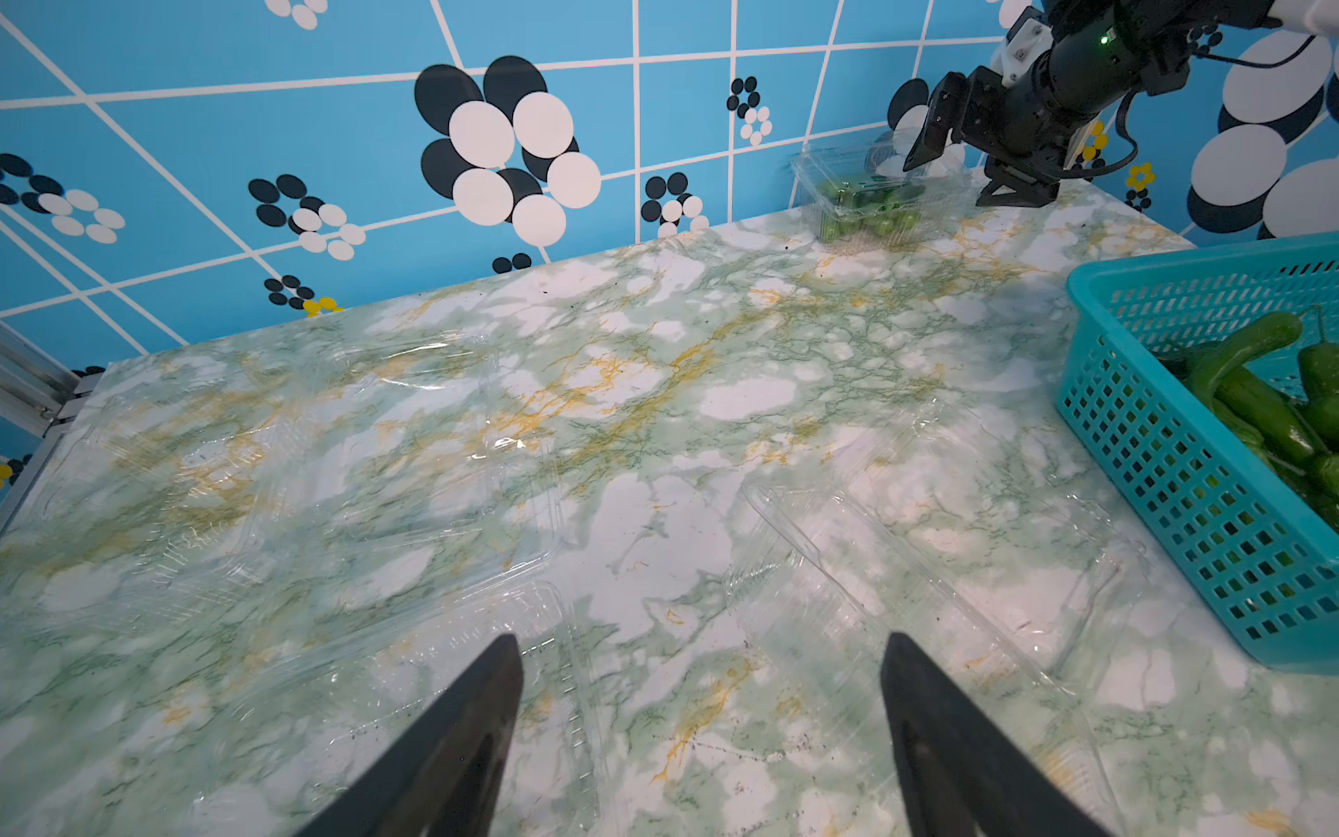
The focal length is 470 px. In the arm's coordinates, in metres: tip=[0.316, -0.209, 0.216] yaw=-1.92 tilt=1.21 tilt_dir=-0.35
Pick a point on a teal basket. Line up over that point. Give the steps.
Teal basket: at (1229, 550)
Where the gripper would land: (695, 776)
Gap right in the image: about 0.306 m
Gap up in the image: about 0.088 m
Image right, in the arm's axes = (cos(yaw), sin(yaw)) = (cos(-1.92), sin(-1.92)) = (-0.342, -0.940)
Image up, in the arm's axes = (-sin(yaw), cos(yaw)) = (0.940, -0.342)
Move = gap right * image right + gap up * image up = 0.306 * (-0.342, -0.940) + 0.088 * (0.940, -0.342) = (-0.022, -0.318) m
New position = tip + move = (0.316, -0.209) + (-0.022, -0.318) = (0.294, -0.527) m
Length of the move = sqrt((-0.022)^2 + (-0.318)^2) = 0.319 m
Already lined up (within 0.02 m)? 0.319 >= 0.02, so no
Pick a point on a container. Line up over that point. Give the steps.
Container: at (973, 478)
Where the gripper would land: (695, 776)
Gap right in the image: about 0.209 m
Gap up in the image: about 0.163 m
Image right, in the arm's axes = (cos(yaw), sin(yaw)) = (cos(-1.92), sin(-1.92)) = (-0.342, -0.940)
Image up, in the arm's axes = (-sin(yaw), cos(yaw)) = (0.940, -0.342)
Move = gap right * image right + gap up * image up = 0.209 * (-0.342, -0.940) + 0.163 * (0.940, -0.342) = (0.082, -0.252) m
New position = tip + move = (0.316, -0.209) + (0.082, -0.252) = (0.398, -0.461) m
Length of the move = sqrt(0.082^2 + (-0.252)^2) = 0.265 m
Already lined up (within 0.02 m)? 0.265 >= 0.02, so no
